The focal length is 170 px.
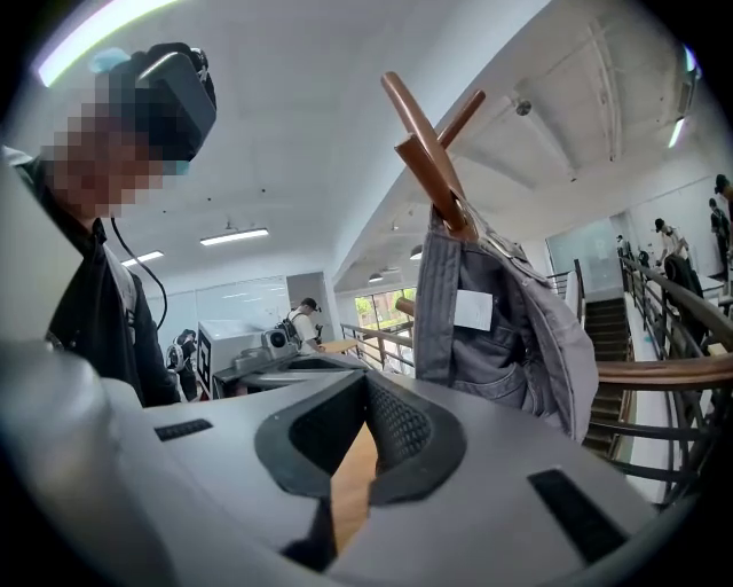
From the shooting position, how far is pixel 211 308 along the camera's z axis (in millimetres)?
3067

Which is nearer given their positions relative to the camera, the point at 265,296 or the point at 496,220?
the point at 265,296

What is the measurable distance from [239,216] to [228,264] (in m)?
1.10

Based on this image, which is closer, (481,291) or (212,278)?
(481,291)

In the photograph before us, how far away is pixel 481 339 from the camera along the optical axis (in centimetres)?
12.5

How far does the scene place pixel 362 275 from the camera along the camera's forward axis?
533.0 centimetres

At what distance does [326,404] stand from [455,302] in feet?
0.40

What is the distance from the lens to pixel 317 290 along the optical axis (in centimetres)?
389.7

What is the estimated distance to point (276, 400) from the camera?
0.06 metres

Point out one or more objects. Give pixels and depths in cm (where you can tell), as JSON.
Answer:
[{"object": "brown wooden coat stand", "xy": [426, 143], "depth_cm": 15.6}, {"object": "dark curved railing", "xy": [670, 373]}]

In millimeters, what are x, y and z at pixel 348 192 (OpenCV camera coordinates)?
(-250, -1345, 2178)

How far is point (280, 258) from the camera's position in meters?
3.62

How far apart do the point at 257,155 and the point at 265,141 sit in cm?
27.4

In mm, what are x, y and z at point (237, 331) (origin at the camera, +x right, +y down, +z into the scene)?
(-139, 44, 159)

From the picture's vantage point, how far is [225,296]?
318.8 cm

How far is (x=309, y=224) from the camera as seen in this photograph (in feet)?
12.69

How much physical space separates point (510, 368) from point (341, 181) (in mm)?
2875

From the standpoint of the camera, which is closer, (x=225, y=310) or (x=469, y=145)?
(x=469, y=145)
